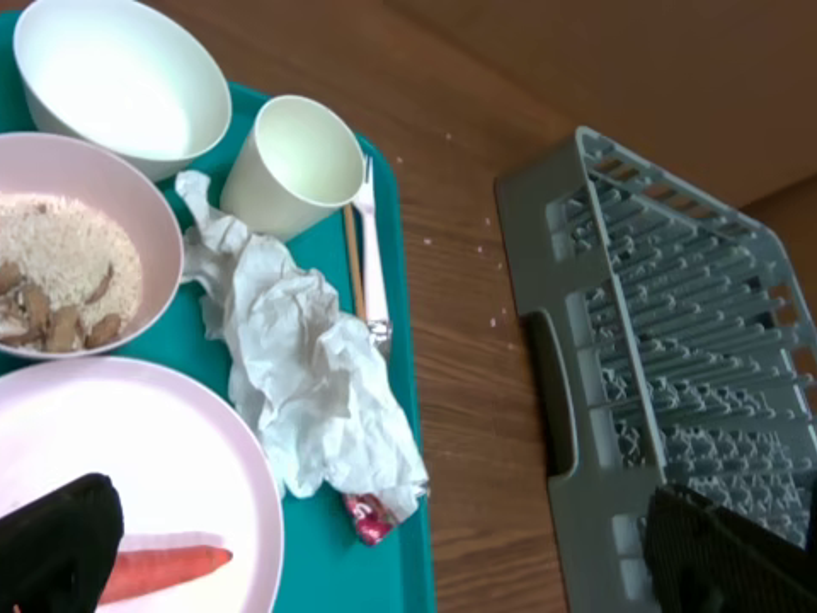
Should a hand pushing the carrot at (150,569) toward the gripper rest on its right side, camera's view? no
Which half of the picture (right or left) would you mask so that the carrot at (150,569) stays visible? right
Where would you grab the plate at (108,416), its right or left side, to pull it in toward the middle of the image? right
